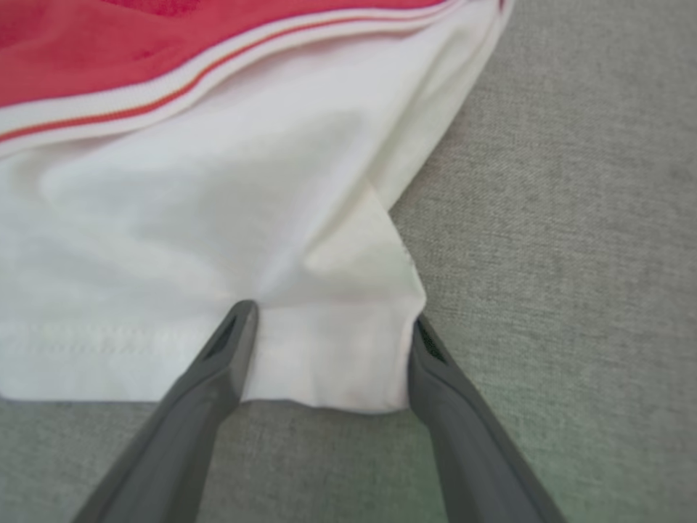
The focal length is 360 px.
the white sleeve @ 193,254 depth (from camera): 0.08m
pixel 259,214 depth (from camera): 0.08m
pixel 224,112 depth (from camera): 0.08m
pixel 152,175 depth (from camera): 0.08m
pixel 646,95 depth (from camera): 0.12m
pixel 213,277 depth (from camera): 0.09m
